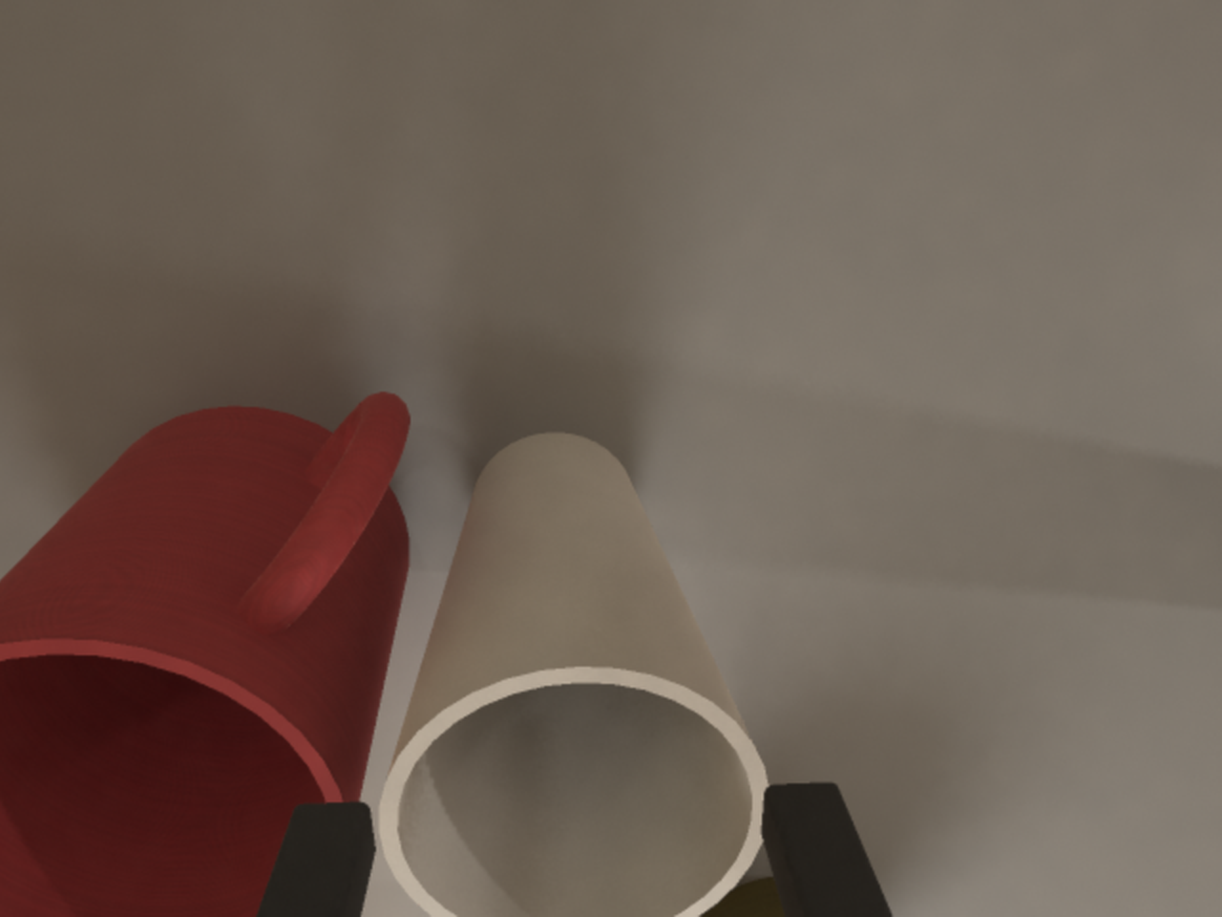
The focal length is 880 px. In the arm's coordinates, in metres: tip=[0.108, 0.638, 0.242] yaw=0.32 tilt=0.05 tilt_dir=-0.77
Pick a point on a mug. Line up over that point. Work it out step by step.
Mug: at (134, 742)
Spot straight below the gripper: (540, 367)
Offset right in the image ≈ -0.106 m
Offset up in the image ≈ -0.081 m
Image right, in the arm's axes = (cos(yaw), sin(yaw)) = (cos(0.32), sin(0.32)) = (0.949, 0.315)
Image up, in the arm's axes = (-sin(yaw), cos(yaw)) = (-0.315, 0.949)
Move = offset right × image right + offset up × image up = -0.106 × (0.949, 0.315) + (-0.081) × (-0.315, 0.949) = (-0.075, -0.110) m
New position = tip + move = (0.108, 0.638) + (-0.075, -0.110) = (0.033, 0.528) m
Distance to move = √((-0.075)² + (-0.110)²) = 0.133 m
Lined up before the move (within 0.02 m)? 0.133 ≥ 0.02, so no
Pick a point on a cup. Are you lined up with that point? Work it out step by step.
Cup: at (579, 753)
Spot straight below the gripper: (540, 367)
Offset right in the image ≈ 0.004 m
Offset up in the image ≈ -0.067 m
Image right, in the arm's axes = (cos(yaw), sin(yaw)) = (cos(0.32), sin(0.32)) = (0.949, 0.315)
Image up, in the arm's axes = (-sin(yaw), cos(yaw)) = (-0.315, 0.949)
Move = offset right × image right + offset up × image up = 0.004 × (0.949, 0.315) + (-0.067) × (-0.315, 0.949) = (0.025, -0.062) m
New position = tip + move = (0.108, 0.638) + (0.025, -0.062) = (0.133, 0.576) m
Distance to move = √(0.025² + (-0.062)²) = 0.067 m
Lined up (within 0.02 m)? 0.067 ≥ 0.02, so no
